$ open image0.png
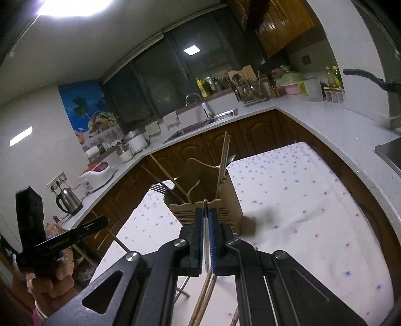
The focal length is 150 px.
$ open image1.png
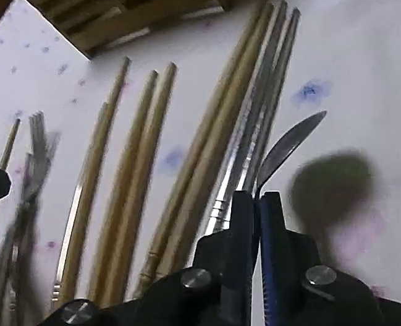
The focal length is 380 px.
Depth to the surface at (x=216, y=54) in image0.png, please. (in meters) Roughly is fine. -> 1.5 meters.
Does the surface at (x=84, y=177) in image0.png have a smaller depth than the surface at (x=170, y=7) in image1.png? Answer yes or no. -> No.
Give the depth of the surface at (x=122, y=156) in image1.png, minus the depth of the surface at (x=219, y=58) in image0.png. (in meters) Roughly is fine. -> -1.3 meters.
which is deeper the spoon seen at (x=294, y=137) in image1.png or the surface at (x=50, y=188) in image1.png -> The surface at (x=50, y=188) in image1.png.
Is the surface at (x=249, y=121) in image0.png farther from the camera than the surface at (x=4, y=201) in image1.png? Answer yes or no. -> Yes.
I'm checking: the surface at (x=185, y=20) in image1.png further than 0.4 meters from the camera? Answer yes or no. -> No.
